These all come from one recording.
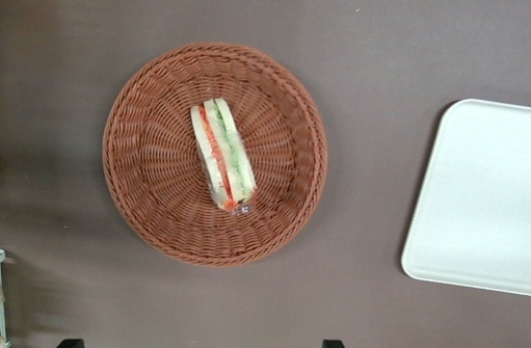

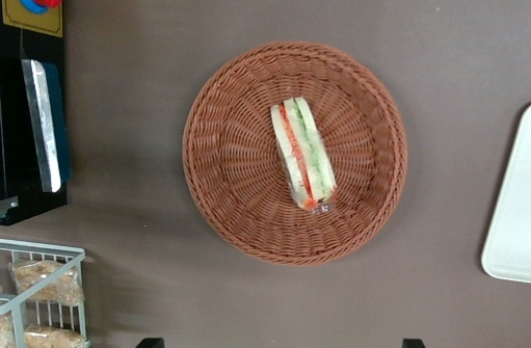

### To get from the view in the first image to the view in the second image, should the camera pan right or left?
left

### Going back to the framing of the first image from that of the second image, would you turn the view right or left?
right

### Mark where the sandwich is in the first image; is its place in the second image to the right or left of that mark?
right

